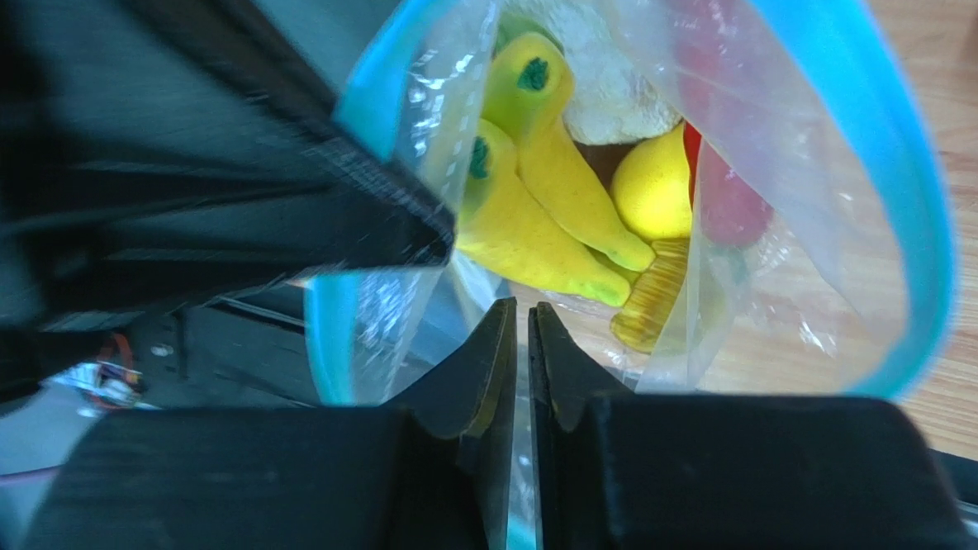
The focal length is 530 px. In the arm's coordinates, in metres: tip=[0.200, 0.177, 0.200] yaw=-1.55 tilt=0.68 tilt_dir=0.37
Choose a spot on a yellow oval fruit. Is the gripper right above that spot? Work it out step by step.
Yellow oval fruit: pixel (652, 184)
Spot straight below the gripper: (565, 255)
Error right in the picture: about 0.029 m
Error up in the picture: about 0.023 m
Picture right, in the arm's axes = (cos(yaw), sin(yaw)) = (cos(-1.55), sin(-1.55)) = (0.021, -1.000)
Picture up, in the arm's axes = (-sin(yaw), cos(yaw)) = (1.000, 0.021)
Move = error right * picture right + error up * picture up = 0.029 * (0.021, -1.000) + 0.023 * (1.000, 0.021) = (0.024, -0.029) m
Goal = tip + move = (0.200, 0.177) + (0.024, -0.029) = (0.224, 0.148) m
Length of the move = sqrt(0.024^2 + (-0.029)^2) = 0.038 m
Lined up (within 0.02 m)? 0.038 >= 0.02, so no
